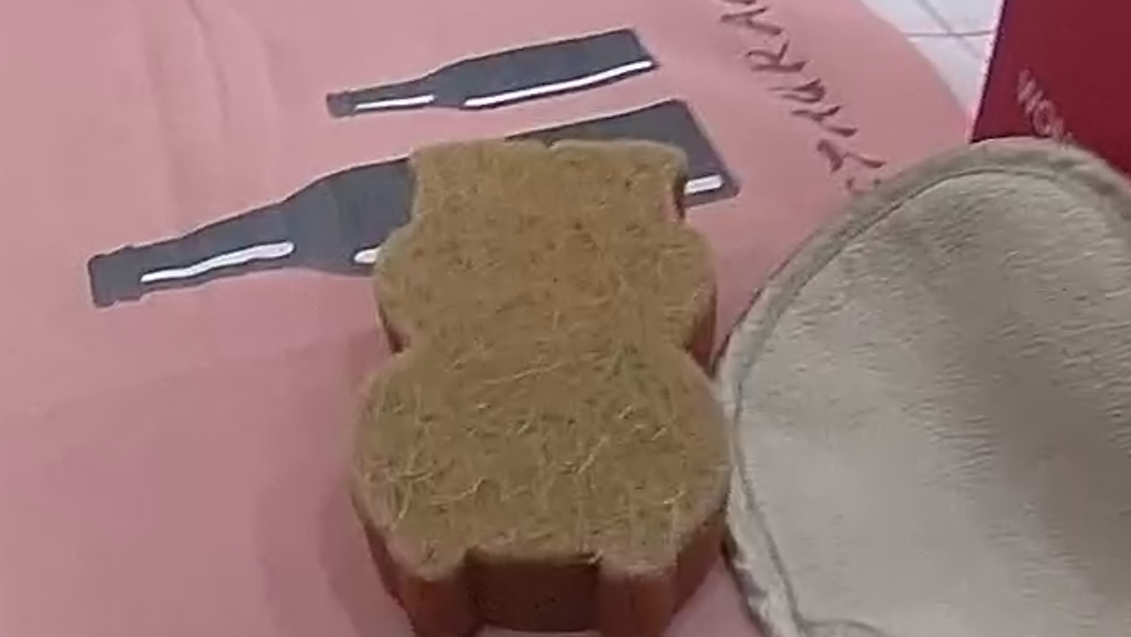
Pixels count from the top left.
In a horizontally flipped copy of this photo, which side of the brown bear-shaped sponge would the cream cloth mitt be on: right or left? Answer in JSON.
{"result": "left"}

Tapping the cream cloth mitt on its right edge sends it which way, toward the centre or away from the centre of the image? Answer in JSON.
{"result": "toward the centre"}

